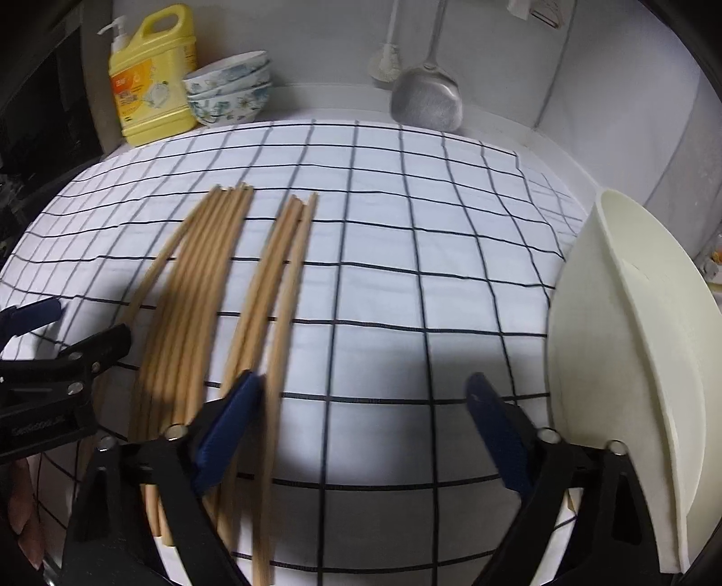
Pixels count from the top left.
please estimate depth for pixel (444, 465)
(in cm) 10
distance camera pixel (303, 464)
(in cm) 10
What's the spatial distance between pixel (169, 341) and pixel (208, 473), in cm? 8
Now determine: pixel (351, 171) or pixel (371, 76), which is farther from the camera? pixel (371, 76)
Compute the depth of pixel (454, 411) in camera coordinates. (in cm) 12
Pixel (208, 473) closer than pixel (169, 341)? Return a boolean. True
I need the actual distance from pixel (454, 411) to pixel (351, 171), not the on-screen one. (in cm) 20
